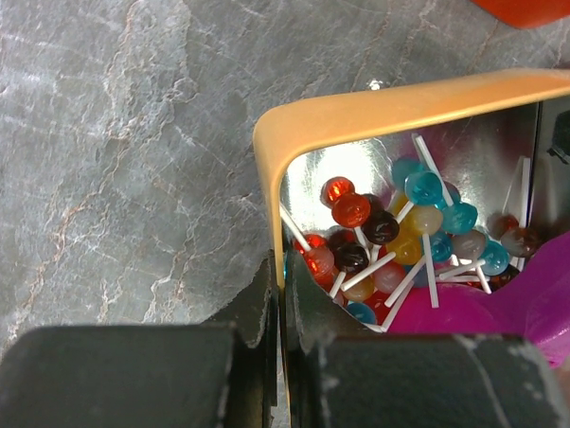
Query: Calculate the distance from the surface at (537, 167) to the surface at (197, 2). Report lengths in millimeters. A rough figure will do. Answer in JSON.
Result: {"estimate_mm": 164}
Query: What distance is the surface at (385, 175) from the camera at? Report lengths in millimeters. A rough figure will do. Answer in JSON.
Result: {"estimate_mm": 155}
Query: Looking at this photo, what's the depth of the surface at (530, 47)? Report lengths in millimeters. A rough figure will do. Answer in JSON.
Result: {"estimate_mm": 170}
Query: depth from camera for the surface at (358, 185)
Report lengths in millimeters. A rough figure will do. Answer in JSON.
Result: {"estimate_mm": 155}
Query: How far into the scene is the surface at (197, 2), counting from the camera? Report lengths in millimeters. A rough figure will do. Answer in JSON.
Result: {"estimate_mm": 160}
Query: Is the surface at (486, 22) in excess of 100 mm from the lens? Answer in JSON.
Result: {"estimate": true}
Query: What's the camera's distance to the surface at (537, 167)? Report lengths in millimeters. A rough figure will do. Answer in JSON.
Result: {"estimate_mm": 157}
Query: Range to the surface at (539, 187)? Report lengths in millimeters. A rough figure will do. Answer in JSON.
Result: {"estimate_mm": 157}
